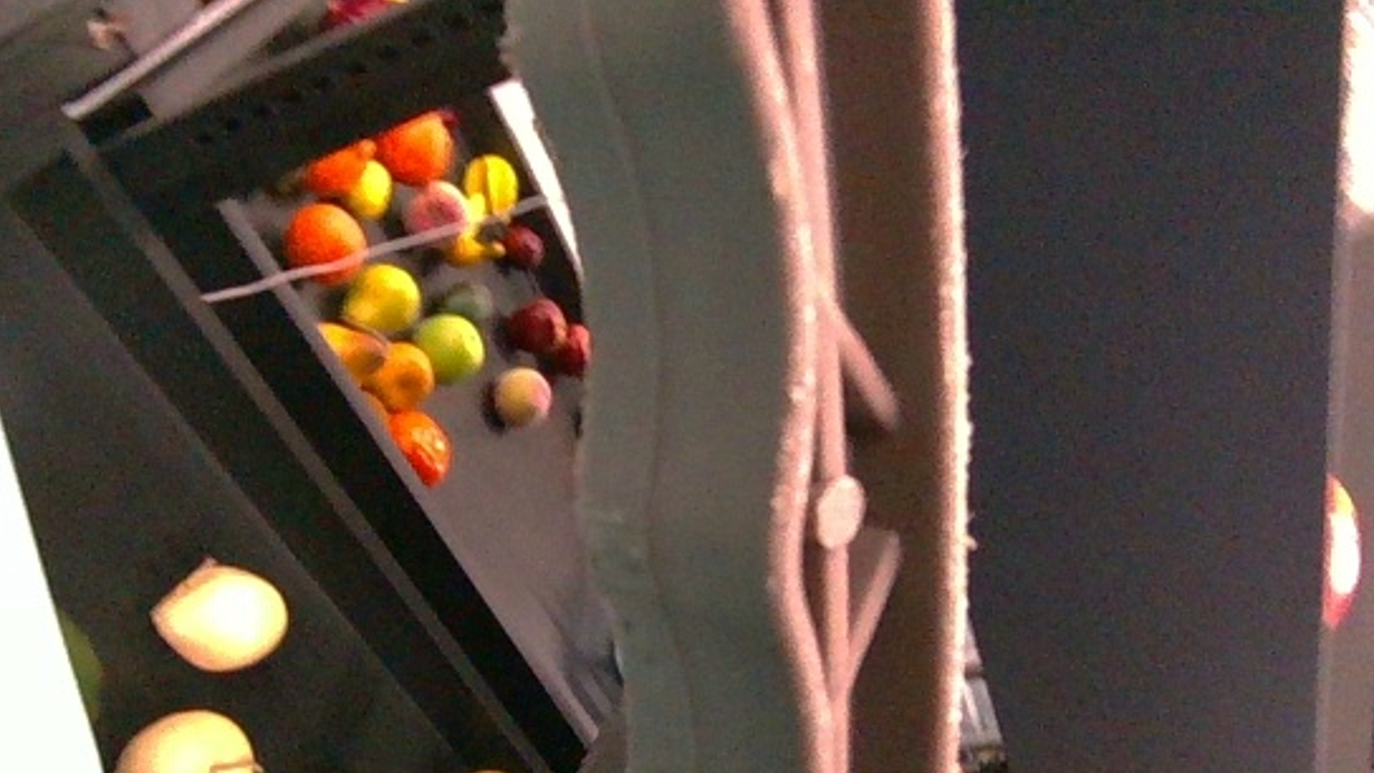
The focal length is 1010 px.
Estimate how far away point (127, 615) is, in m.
0.687
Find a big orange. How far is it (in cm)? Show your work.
Position in the image: (319, 238)
Opposite edges: (314, 265), (341, 210)
Apparent size = √((341 - 314)² + (265 - 210)²) = 61 px
Real size ≈ 6.2 cm
Depth = focal length × real size / apparent size = 1010 × 6.2 / 61 = 102.7 cm
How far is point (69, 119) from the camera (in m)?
0.683
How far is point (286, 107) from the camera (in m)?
0.655
